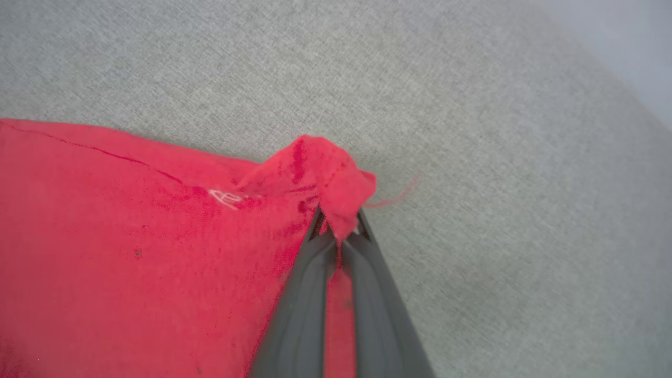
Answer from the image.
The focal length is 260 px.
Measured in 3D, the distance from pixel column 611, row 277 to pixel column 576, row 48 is 16.6 centimeters.
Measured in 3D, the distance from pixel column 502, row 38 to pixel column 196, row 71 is 19.8 centimeters.
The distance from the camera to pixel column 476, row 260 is 15.2 centimeters.
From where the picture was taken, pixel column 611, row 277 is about 16.4 centimeters away.
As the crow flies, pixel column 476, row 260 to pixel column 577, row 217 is 8.0 centimeters.
